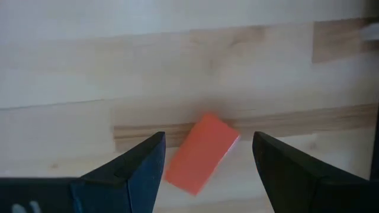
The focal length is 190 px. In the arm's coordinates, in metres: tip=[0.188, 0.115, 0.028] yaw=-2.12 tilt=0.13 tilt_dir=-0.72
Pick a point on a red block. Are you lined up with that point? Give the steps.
Red block: at (202, 153)
Spot straight below the gripper: (205, 122)
Error right in the picture ≈ -0.002 m
Error up in the picture ≈ -0.022 m
Picture right, in the arm's axes = (cos(yaw), sin(yaw)) = (cos(-2.12), sin(-2.12)) = (-0.522, -0.853)
Picture up, in the arm's axes = (-sin(yaw), cos(yaw)) = (0.853, -0.522)
Move = error right · picture right + error up · picture up = -0.002 · (-0.522, -0.853) + (-0.022) · (0.853, -0.522) = (-0.018, 0.013) m
Target = tip + move = (0.188, 0.115) + (-0.018, 0.013) = (0.170, 0.128) m
Length of the move = √((-0.018)² + 0.013²) = 0.022 m
Lined up (within 0.02 m)? 0.022 ≥ 0.02, so no
